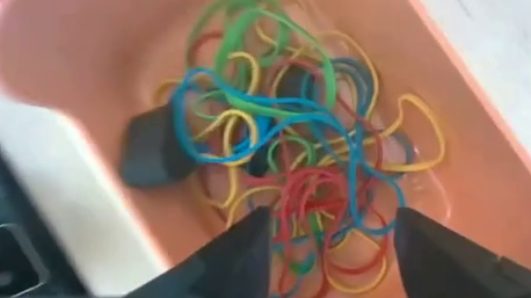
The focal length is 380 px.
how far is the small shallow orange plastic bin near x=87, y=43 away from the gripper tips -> about 14.3 cm
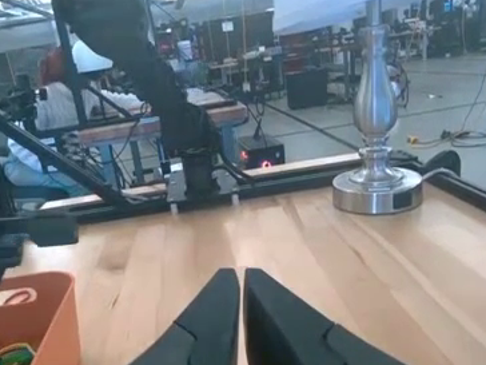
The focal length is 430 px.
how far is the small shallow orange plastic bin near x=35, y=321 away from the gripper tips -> about 35.1 cm
